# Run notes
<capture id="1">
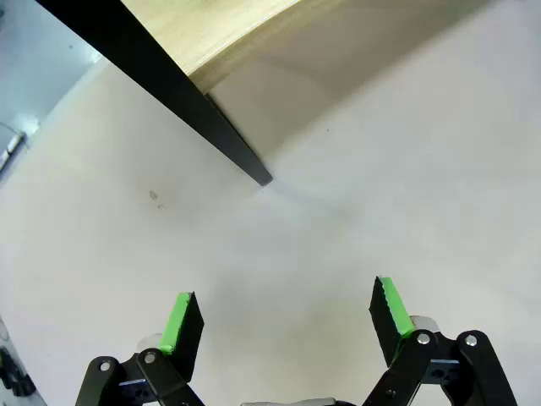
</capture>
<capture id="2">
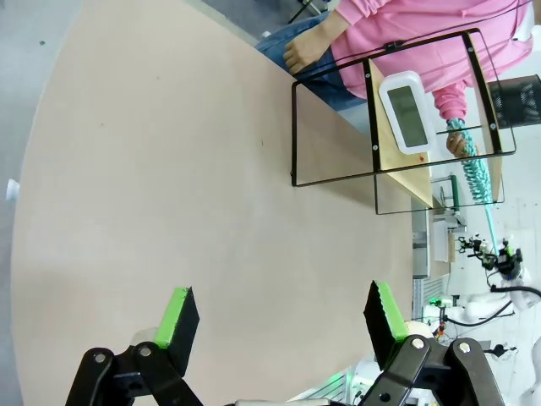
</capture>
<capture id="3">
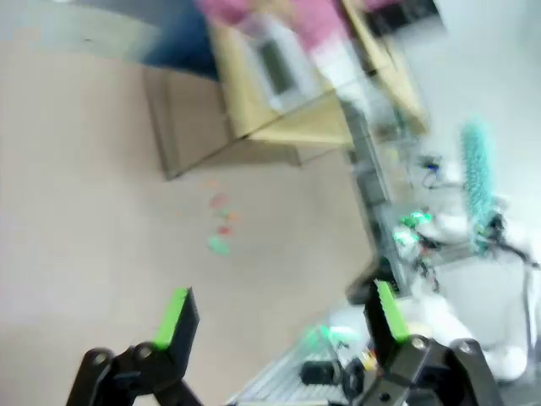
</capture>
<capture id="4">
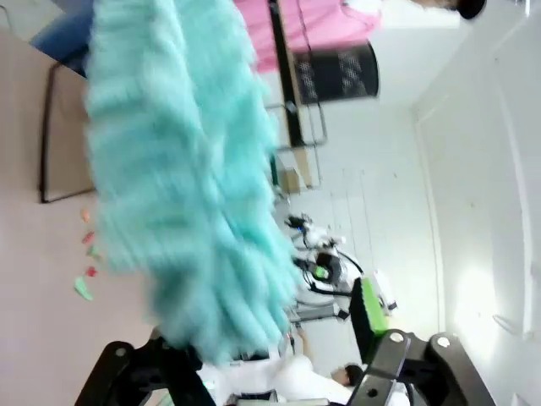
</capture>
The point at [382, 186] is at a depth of 2.58 m.
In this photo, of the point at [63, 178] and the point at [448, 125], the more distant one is the point at [448, 125].
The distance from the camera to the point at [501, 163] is 1.51 m.
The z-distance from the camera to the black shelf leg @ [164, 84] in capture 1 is 0.09 m.
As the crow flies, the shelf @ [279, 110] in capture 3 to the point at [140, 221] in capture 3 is 0.26 m.
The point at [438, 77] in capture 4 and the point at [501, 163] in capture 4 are 0.94 m apart.
